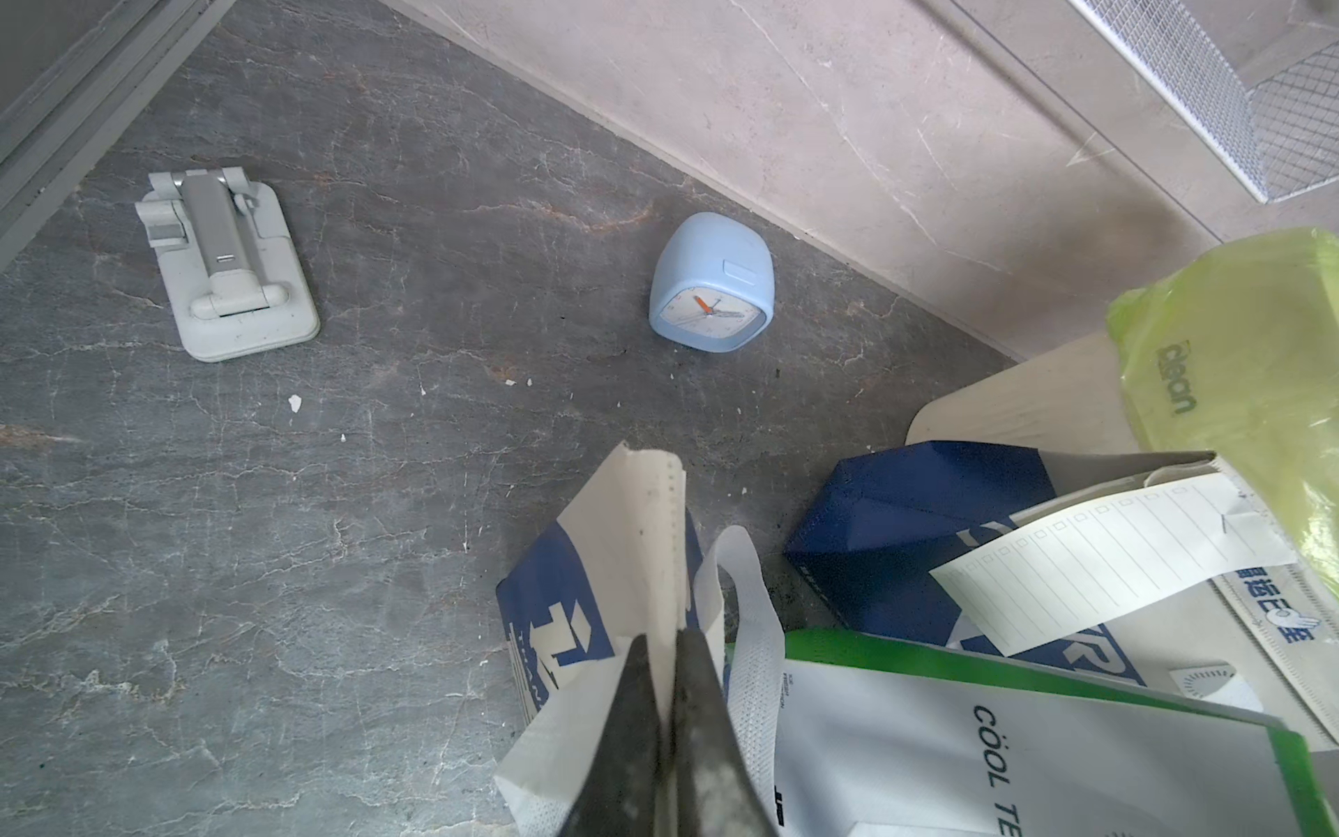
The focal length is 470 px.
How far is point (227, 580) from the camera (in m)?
0.260
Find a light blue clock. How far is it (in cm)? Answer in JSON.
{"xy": [713, 286], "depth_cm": 35.4}
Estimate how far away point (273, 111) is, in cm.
34.1
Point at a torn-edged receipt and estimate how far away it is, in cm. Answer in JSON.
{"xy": [1127, 547], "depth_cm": 24.3}
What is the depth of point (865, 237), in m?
0.571
